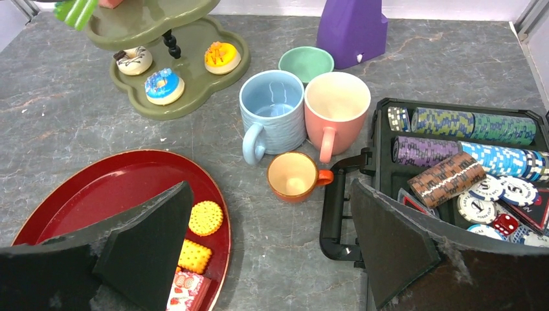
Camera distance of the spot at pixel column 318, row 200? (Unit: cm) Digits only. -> 39.0
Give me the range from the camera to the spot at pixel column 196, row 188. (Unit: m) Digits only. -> 0.413
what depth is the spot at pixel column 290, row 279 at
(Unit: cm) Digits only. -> 34.2
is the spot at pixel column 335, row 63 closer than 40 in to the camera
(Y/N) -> Y
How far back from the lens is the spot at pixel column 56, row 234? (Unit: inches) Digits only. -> 15.7
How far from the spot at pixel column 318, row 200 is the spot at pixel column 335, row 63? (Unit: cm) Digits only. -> 26.2
